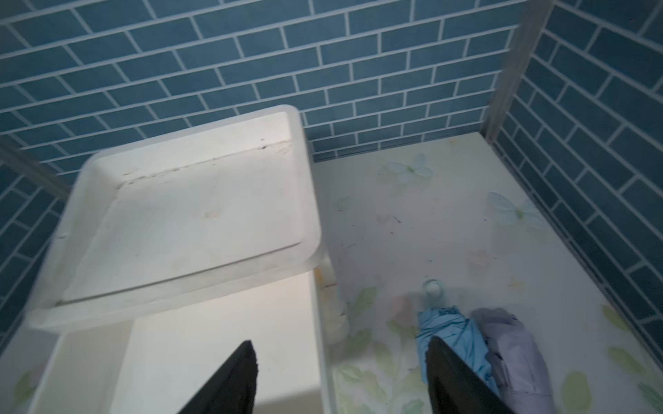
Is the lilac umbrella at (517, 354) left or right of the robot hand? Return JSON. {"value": "right"}
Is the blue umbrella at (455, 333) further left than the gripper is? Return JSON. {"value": false}
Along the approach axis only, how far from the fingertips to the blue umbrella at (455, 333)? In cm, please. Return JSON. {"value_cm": 15.1}
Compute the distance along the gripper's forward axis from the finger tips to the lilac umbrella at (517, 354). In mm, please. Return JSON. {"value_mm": 135}
